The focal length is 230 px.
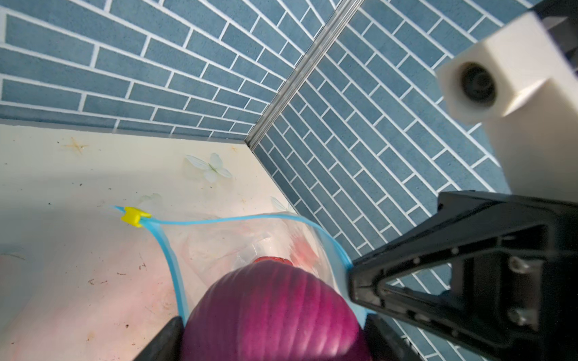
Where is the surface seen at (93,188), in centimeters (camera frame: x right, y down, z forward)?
(-28.6, 1.1, 31.4)

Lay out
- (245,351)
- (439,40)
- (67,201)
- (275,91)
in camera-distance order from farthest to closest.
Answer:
(275,91)
(439,40)
(67,201)
(245,351)

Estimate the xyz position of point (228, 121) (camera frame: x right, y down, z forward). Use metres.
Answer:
(-0.179, -0.159, 0.665)

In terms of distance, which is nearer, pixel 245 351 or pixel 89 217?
pixel 245 351

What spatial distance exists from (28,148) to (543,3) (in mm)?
483

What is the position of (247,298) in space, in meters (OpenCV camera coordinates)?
(-0.013, 0.035, 0.069)

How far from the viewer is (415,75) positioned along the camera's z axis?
0.583 meters

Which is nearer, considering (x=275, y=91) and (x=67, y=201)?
(x=67, y=201)

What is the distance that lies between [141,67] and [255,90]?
303mm

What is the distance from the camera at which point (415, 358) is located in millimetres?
68

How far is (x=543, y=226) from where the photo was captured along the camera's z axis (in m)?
0.095

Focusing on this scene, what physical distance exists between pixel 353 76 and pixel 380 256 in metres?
0.627

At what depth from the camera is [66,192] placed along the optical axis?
28.6 cm

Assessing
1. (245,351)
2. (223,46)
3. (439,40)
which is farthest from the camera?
(439,40)

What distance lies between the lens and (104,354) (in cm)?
21.3

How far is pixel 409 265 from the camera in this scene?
0.108 meters

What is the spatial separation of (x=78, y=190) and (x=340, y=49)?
662 millimetres

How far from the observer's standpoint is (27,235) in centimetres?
23.1

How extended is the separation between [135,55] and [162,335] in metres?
0.437

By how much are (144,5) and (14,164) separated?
0.868 ft

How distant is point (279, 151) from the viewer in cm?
77.4

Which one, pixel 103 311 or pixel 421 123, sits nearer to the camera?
pixel 103 311

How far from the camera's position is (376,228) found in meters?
0.653
